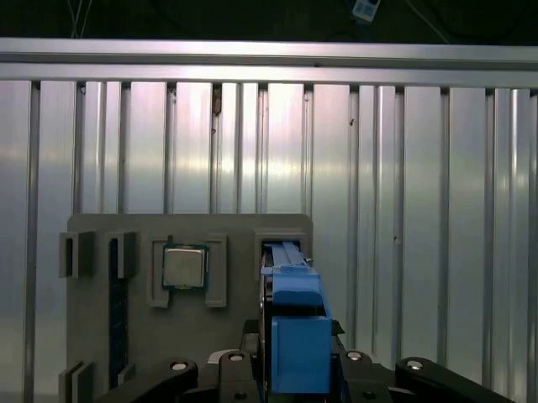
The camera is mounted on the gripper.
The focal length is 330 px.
Input: To grasp the small square silver chip at x=183, y=270, what opening width is needed? (in millimetres)
Output: 32 mm
Input: Can you tell how far the small square silver chip at x=183, y=270 is from the camera? (in millimetres)
Output: 266 mm
